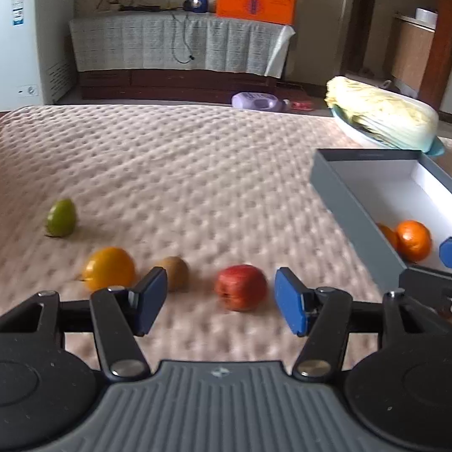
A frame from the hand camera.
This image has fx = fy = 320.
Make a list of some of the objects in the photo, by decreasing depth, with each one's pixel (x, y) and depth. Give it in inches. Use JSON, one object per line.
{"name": "blue plate", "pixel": [437, 149], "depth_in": 16.4}
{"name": "orange fruit", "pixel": [392, 236], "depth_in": 9.7}
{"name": "green fruit", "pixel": [61, 218], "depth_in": 9.6}
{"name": "orange fruit", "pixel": [415, 241], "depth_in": 9.3}
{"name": "brown kiwi", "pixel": [177, 270], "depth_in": 8.5}
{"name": "orange fruit", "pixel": [107, 267], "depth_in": 8.1}
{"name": "red apple", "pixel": [242, 287], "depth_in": 7.9}

